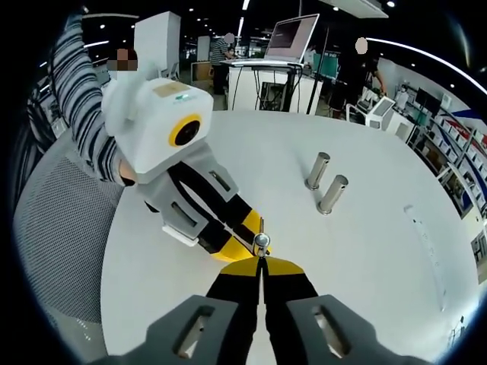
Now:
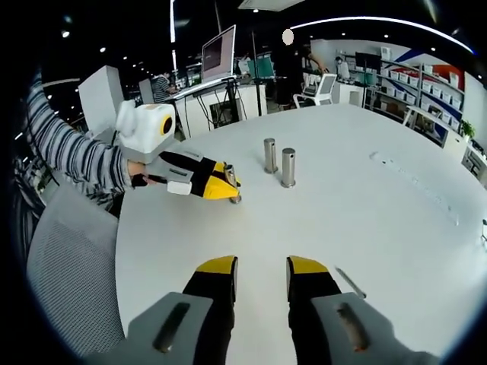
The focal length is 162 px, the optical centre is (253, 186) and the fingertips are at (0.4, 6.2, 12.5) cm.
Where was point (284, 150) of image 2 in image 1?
[338, 176]
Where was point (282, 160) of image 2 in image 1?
[330, 185]
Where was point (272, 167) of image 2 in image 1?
[313, 183]
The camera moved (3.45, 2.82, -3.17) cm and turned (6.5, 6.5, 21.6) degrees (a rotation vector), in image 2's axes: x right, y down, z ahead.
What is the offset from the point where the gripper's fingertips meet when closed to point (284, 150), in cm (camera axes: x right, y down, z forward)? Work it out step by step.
Match in image 1: (338, 176)
Lens distortion: too large to triangulate
Depth ≈ 23.8 cm
Right of the camera ≈ 4.8 cm
Down from the camera ≈ -5.5 cm
From the fingertips = (right, down, depth) - fingertips = (4.8, -5.5, 23.8) - (0.4, 6.2, 12.5) = (4.4, -11.7, 11.3) cm
Between the fingers? no
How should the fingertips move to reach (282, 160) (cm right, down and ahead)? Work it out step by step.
Match in image 1: (330, 185)
Lens distortion: too large to triangulate
Depth ≈ 24.6 cm
Right of the camera = (x - centre x) · depth / focal length = (282 - 253) · 24.6 / 162 = 4.4 cm
Down from the camera = (y - centre y) · depth / focal length = (160 - 186) · 24.6 / 162 = -3.9 cm
From the fingertips = (right, down, depth) - fingertips = (4.4, -3.9, 24.6) - (0.4, 6.2, 12.5) = (4.0, -10.1, 12.1) cm
Between the fingers? no
